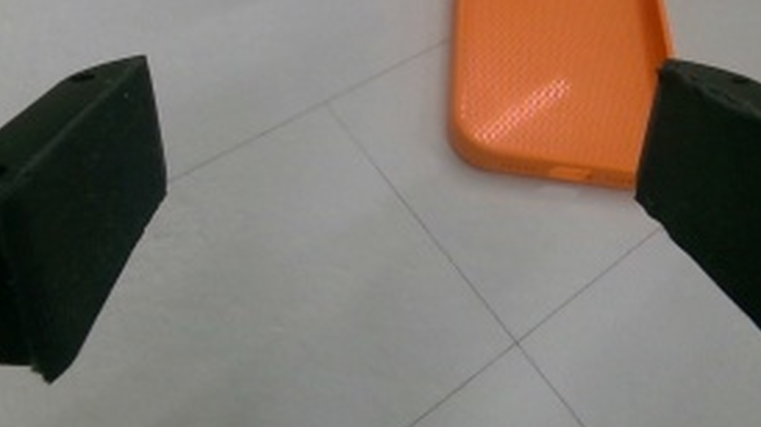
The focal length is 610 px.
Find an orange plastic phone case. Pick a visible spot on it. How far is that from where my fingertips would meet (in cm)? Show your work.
Where the fingertips would meet: at (387, 118), depth: about 10.8 cm
Orange plastic phone case: at (562, 42), depth: about 21.6 cm
Forward = object depth - fingertip depth = 21.6 - 10.8 = 10.8 cm
Right of the fingertips: about 6.8 cm
Down from the fingertips: about -3.2 cm
Total distance = sqrt(forward^2 + right^2 + down^2) = sqrt(10.8^2 + 6.8^2 + (-3.2)^2) = 13.2 cm
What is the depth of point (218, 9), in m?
0.21
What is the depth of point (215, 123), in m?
0.19
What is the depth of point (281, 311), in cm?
15.9
